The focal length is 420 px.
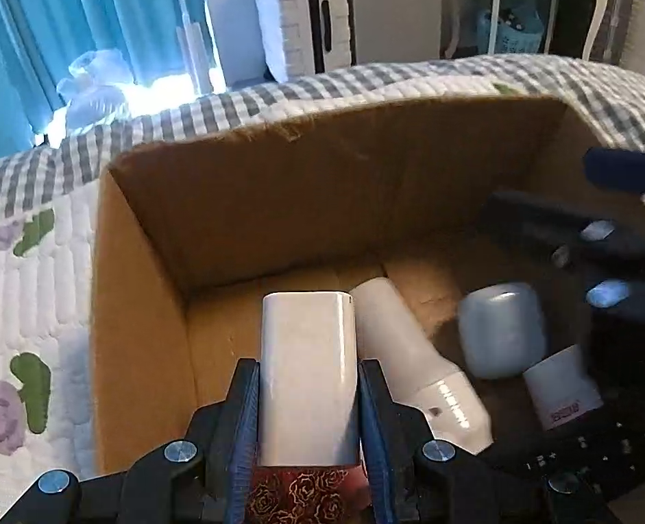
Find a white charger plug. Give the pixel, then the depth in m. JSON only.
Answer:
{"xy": [308, 372], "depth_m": 0.110}

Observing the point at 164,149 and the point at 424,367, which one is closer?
the point at 164,149

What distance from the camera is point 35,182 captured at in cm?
29.8

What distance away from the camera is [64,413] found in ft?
0.624

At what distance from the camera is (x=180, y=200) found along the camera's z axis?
0.169 meters

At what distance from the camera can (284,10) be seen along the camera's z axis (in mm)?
1325

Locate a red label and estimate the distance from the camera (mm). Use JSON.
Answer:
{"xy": [562, 396], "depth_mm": 179}

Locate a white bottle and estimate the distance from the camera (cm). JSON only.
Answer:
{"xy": [411, 359], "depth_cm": 18.3}

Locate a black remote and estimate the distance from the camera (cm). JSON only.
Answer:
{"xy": [596, 448], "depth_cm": 13.1}

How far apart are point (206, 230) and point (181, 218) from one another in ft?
0.051

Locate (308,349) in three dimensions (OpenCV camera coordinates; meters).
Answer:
(-0.004, 0.024, 0.113)

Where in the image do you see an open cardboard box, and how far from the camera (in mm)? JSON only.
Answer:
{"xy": [157, 235], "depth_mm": 181}

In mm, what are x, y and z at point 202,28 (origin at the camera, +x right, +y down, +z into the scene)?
(-545, -1083, 1685)

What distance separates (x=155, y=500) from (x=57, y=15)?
209.9 cm

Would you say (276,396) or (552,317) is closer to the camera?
(276,396)

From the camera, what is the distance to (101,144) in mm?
323

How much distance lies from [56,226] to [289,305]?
239 millimetres

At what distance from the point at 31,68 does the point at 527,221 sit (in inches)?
84.01

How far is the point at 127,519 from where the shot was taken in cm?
5.4

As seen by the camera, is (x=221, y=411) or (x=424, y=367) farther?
(x=424, y=367)

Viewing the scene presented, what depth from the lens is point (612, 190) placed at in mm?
161

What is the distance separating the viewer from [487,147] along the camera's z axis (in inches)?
7.77
